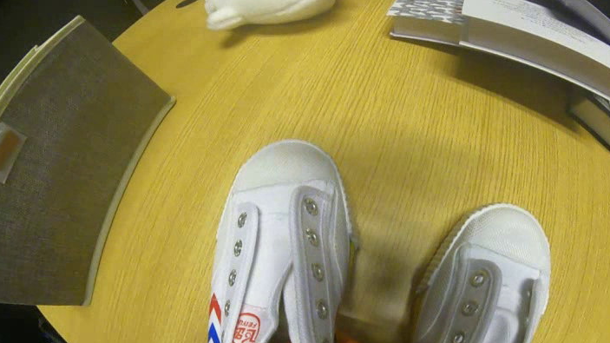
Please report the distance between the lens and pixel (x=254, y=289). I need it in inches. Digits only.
4.2
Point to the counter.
(x=368, y=128)
